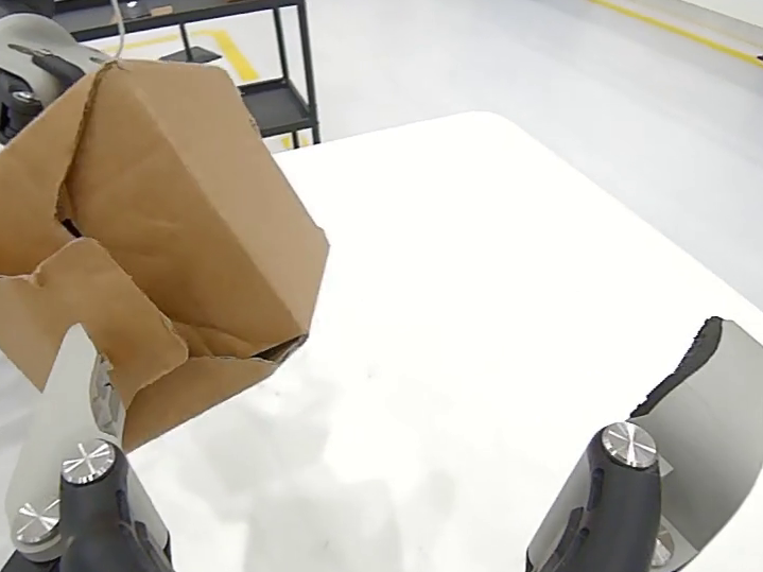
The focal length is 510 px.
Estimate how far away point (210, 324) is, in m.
0.157
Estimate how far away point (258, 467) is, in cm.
38.0
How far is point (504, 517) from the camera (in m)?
0.340
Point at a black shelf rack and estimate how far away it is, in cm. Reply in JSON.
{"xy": [285, 110], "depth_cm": 153.9}
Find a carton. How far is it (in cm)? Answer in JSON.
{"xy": [139, 215], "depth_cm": 14.1}
